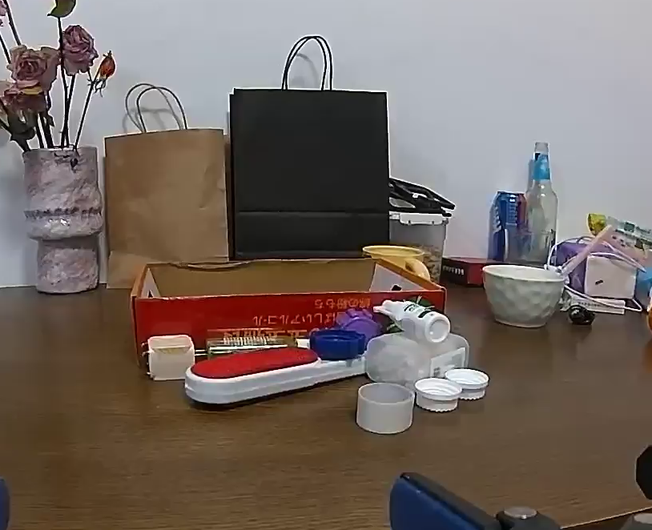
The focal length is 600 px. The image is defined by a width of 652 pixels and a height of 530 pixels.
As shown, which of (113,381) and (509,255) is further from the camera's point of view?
(509,255)

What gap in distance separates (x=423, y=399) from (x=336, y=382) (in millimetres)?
92

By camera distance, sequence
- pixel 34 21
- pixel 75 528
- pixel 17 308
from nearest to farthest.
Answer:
pixel 75 528 < pixel 17 308 < pixel 34 21

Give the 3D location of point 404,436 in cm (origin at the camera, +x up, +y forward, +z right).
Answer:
(-12.9, 44.6, 6.4)

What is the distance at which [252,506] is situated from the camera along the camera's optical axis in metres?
0.340

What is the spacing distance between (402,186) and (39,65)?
61.8 centimetres

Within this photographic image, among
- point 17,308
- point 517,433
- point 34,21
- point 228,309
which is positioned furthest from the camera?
point 34,21

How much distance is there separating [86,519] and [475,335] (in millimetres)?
543

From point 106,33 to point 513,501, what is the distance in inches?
38.14

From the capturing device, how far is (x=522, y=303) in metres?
0.764

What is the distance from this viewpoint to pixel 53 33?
938mm

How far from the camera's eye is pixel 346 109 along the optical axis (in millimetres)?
954

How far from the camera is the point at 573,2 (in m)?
1.108

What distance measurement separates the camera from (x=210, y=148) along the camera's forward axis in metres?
0.969

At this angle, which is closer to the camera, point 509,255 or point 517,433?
point 517,433

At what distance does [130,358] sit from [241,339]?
125mm

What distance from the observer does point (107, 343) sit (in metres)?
0.652

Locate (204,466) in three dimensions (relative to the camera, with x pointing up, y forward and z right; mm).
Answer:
(-137, 386, -80)

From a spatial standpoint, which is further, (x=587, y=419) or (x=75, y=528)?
(x=587, y=419)

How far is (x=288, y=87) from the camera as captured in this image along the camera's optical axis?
1.034m

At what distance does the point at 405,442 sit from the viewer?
438 millimetres

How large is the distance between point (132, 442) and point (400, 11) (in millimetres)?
928

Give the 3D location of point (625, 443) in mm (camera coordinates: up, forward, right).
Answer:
(-136, 437, 255)
